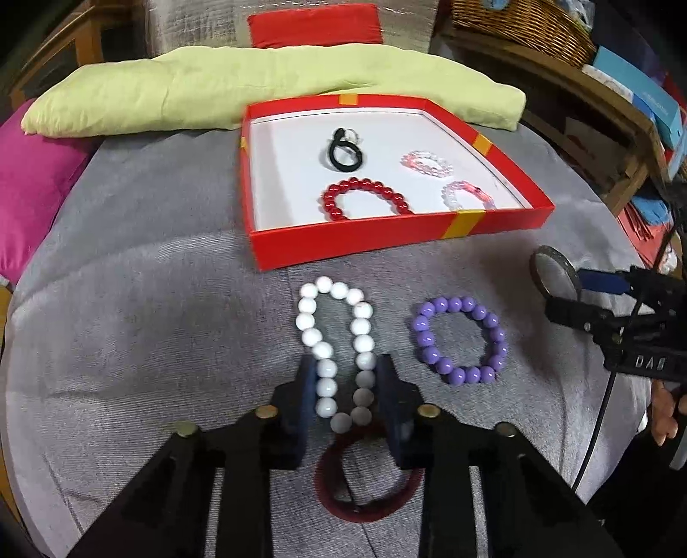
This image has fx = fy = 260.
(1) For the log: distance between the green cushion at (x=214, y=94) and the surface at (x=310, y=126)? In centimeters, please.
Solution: ~13.2 centimeters
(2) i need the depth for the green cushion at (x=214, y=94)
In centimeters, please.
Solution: ~22.2 centimeters
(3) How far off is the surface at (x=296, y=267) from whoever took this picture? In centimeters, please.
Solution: ~15.7 centimeters
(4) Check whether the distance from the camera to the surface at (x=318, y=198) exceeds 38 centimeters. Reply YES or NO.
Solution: NO
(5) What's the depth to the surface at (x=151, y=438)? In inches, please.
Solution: ~3.6 inches
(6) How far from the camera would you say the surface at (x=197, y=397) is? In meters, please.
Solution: ~0.109 meters
